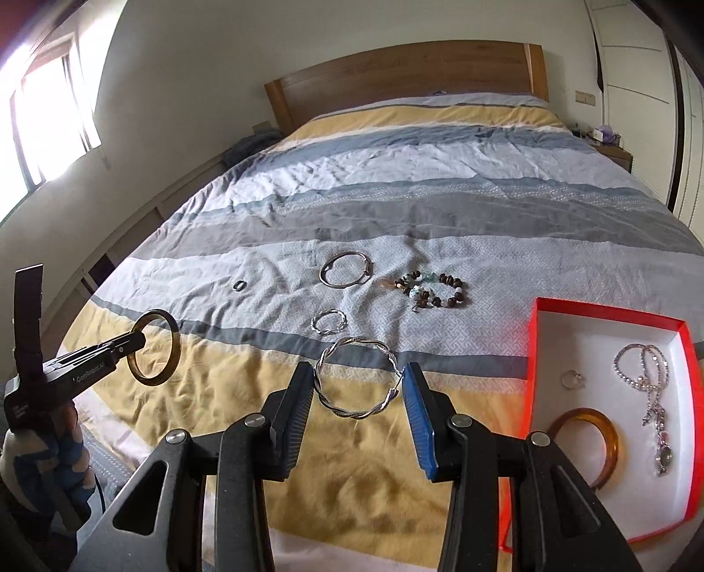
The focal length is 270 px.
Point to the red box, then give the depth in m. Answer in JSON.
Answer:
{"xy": [530, 374], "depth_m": 0.174}

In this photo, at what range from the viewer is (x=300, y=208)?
55.9 centimetres

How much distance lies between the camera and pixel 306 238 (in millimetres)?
440

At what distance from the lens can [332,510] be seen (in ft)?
0.52

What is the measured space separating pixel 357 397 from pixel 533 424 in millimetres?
153

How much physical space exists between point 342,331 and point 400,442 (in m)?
0.13

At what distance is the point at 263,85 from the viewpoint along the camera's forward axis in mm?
1435

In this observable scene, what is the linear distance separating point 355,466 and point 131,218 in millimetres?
1718

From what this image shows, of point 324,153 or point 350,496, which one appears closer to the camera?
point 350,496

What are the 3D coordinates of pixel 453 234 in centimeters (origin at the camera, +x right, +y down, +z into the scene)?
(13.4, -9.2, 35.9)

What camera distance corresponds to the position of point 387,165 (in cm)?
66.2

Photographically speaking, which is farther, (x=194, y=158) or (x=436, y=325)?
(x=194, y=158)

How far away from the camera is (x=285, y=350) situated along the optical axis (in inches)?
11.05

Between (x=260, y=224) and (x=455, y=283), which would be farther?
(x=260, y=224)

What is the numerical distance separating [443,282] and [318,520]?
26.8cm

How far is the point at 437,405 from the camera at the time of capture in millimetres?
83

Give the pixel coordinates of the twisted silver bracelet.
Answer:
(359, 381)

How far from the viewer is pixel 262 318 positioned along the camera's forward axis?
32.5cm

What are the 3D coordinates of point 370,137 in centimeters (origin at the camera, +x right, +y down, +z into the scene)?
(5.0, -66.3, 96.6)
